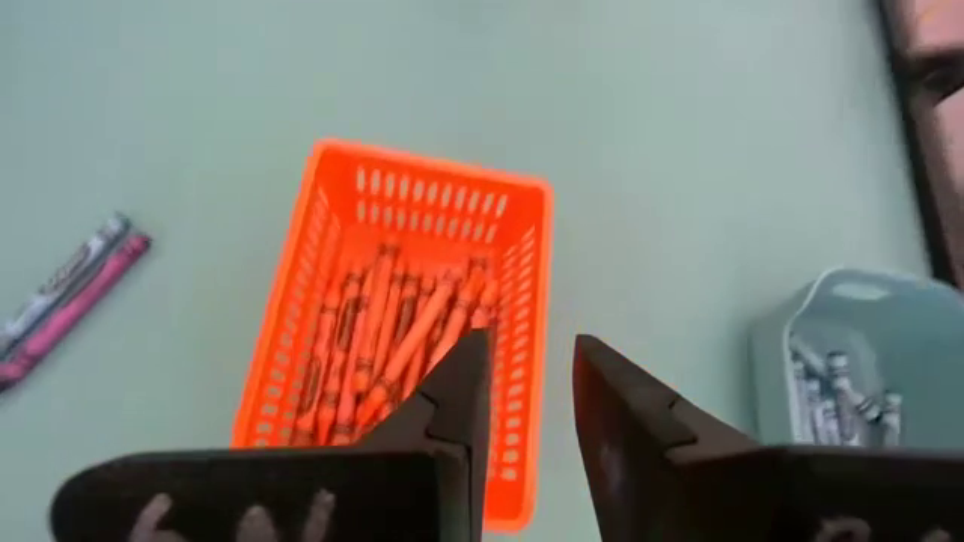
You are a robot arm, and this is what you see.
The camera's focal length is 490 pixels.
**How far would the fingers have to move in a straight line to touch the orange tray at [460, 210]?**
15.5 cm

**How far would the fingers have to move in a straight line to touch the purple-pink crayon?**
23.8 cm

